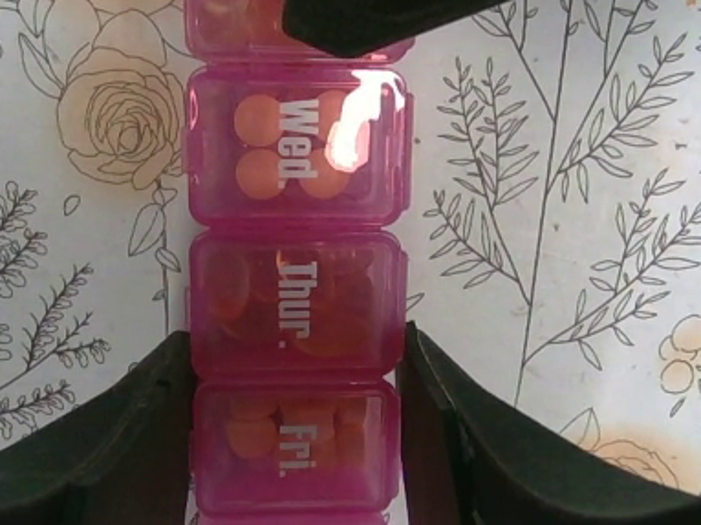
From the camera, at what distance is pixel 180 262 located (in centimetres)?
14.9

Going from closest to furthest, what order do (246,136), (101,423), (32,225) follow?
(101,423) < (246,136) < (32,225)

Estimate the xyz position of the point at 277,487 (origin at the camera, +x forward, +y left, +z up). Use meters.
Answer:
(0.135, 0.014, -0.042)

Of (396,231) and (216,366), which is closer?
(216,366)

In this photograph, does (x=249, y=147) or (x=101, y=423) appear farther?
(x=249, y=147)

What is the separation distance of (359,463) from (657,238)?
3.25 inches

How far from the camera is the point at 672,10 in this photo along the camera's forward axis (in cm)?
15.2

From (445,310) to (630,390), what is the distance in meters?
0.048

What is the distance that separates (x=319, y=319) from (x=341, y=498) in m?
0.036

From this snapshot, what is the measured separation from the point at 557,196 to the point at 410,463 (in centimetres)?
6.5

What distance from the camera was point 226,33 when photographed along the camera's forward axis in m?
0.118

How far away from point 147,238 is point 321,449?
55 millimetres

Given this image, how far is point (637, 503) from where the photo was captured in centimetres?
6.6

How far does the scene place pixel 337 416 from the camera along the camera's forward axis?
0.135 meters

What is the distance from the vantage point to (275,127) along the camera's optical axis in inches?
4.80

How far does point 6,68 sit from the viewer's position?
0.448 feet

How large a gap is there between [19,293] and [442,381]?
90 mm

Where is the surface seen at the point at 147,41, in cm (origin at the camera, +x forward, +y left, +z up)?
(13.9, 4.0, 4.4)

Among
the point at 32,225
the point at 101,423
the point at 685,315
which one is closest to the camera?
the point at 101,423

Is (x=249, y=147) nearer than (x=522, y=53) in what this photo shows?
Yes

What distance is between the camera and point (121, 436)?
89 mm

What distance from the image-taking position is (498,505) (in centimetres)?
7.4

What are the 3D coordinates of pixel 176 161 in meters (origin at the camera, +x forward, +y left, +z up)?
(0.145, 0.036, 0.021)
